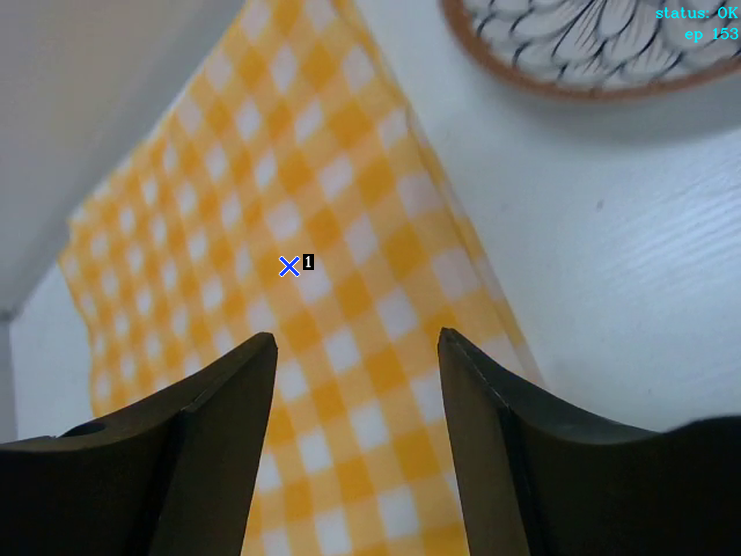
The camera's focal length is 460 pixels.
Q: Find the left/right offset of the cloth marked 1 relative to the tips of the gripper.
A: 5.2 centimetres to the left.
